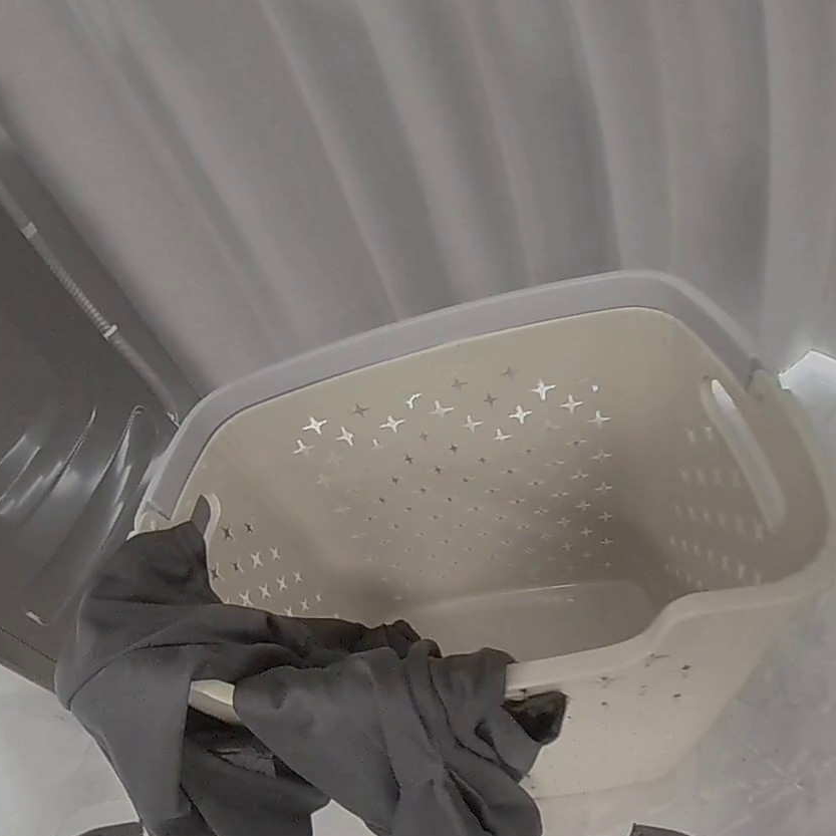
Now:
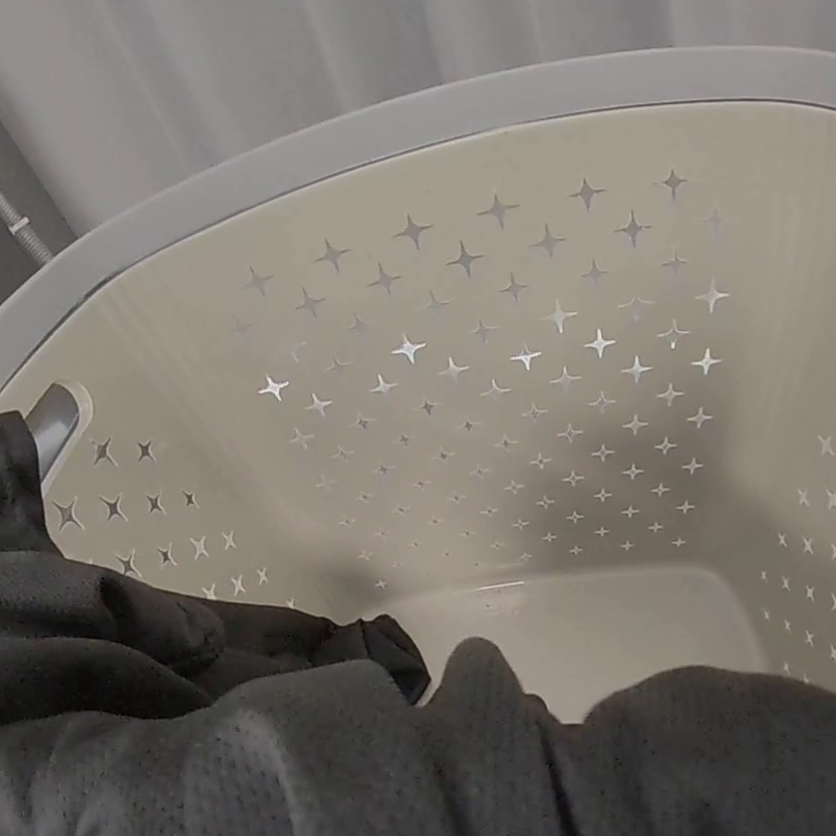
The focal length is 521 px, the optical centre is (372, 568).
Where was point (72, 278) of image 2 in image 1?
[202, 426]
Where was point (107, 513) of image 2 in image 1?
[233, 569]
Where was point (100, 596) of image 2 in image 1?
[267, 624]
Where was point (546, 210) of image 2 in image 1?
[487, 382]
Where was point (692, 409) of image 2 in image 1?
[598, 483]
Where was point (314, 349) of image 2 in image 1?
[350, 460]
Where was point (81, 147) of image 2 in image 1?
[145, 251]
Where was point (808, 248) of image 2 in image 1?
[656, 392]
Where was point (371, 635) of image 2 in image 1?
[391, 633]
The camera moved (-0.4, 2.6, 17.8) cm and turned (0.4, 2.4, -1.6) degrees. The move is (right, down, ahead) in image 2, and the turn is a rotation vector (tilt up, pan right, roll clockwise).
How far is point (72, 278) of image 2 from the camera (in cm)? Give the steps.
Match in image 1: (202, 426)
Lens distortion: too large to triangulate
Estimated depth ≈ 20.7 cm
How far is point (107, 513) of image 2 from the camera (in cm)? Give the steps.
Match in image 1: (233, 569)
Lens distortion: too large to triangulate
Estimated depth ≈ 23.2 cm
